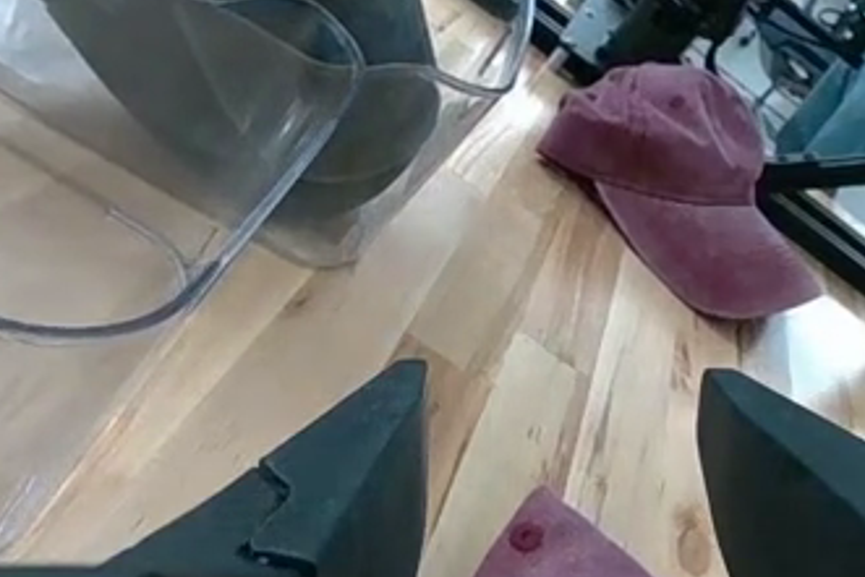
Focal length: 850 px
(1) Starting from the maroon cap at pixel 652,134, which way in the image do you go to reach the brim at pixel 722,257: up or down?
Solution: Down.
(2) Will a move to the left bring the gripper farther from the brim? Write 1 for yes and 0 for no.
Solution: 1
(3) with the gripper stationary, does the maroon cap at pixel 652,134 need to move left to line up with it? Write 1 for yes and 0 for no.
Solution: 1
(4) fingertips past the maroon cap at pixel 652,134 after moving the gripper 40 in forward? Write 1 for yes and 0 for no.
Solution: 1
